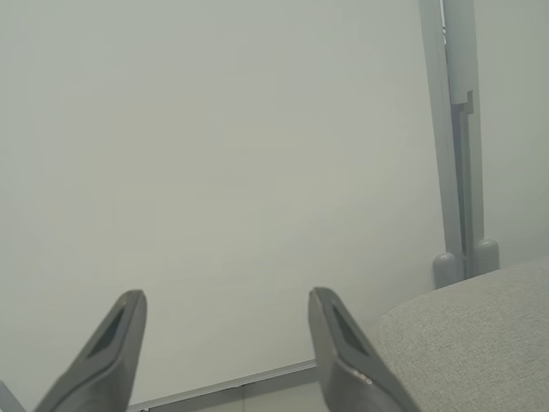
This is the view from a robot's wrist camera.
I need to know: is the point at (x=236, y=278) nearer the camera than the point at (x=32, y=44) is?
no

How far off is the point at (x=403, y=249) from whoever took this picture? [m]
0.754m

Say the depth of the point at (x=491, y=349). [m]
0.375m

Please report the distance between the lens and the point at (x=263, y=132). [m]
0.650m

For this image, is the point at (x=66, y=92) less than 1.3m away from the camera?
yes

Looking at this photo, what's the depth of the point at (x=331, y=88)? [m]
0.643m

